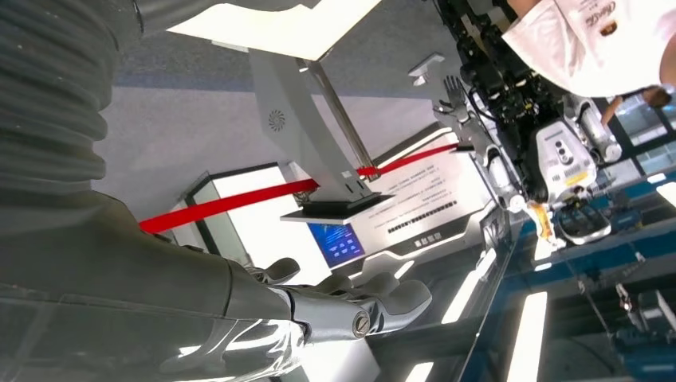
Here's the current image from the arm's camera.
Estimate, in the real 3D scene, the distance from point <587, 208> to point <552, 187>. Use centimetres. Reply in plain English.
The vector from point <587, 208> to point <552, 187> has a length of 32 cm.
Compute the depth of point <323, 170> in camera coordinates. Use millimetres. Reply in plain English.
Point <323, 170> sits 1472 mm from the camera.
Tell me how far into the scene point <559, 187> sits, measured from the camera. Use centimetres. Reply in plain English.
In camera coordinates, point <559, 187> has a depth of 178 cm.
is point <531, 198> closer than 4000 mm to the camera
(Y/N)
Y
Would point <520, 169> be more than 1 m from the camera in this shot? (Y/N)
Y
